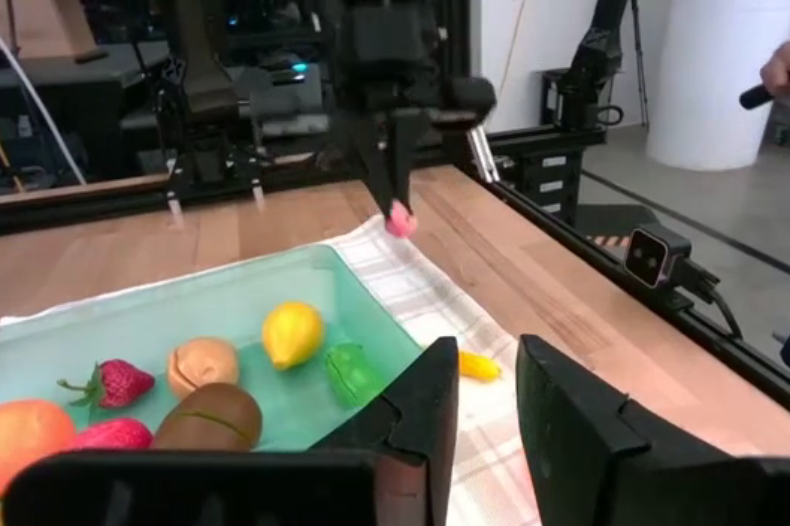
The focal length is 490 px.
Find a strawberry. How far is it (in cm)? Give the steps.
Location: (117, 386)
Edges: (99, 365), (117, 406)
Span in the image = √((117 - 99)² + (406 - 365)²) = 45 px
Actual span ≈ 3.0 cm
Depth = focal length · actual span / span in the image = 490 · 3.0 / 45 = 32.7 cm
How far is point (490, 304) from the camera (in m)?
0.430
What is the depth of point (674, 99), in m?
3.114
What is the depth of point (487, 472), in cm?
27.3
